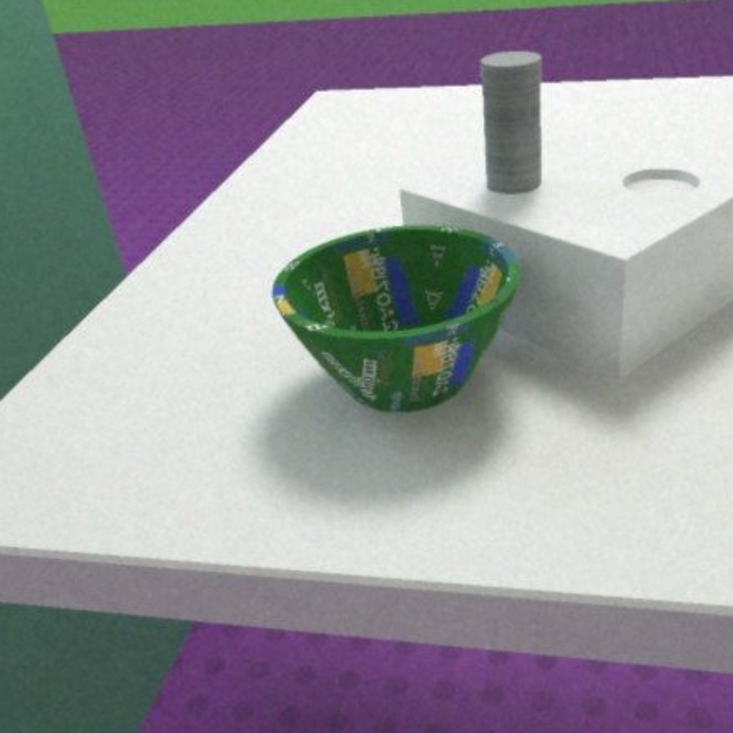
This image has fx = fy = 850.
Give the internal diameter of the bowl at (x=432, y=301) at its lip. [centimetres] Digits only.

9

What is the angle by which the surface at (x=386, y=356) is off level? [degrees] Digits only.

69

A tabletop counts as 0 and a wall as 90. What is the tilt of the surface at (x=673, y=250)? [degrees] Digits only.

90

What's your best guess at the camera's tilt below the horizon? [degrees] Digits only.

32

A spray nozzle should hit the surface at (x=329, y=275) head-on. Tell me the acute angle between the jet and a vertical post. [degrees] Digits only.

68

